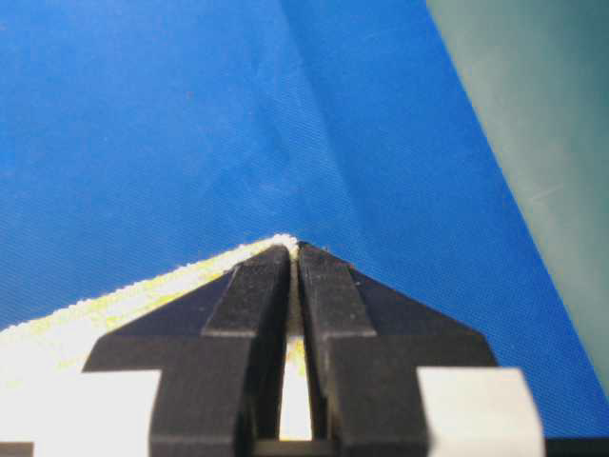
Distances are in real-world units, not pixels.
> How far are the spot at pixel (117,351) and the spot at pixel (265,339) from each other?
roughly 21 mm
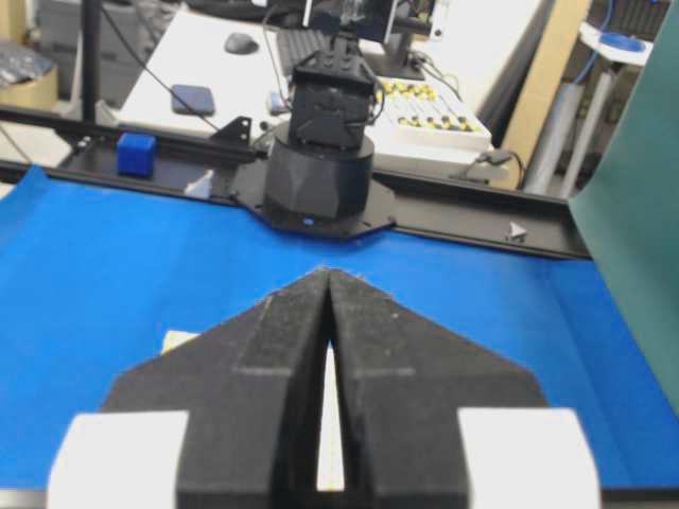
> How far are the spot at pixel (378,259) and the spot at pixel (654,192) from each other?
roughly 285 mm
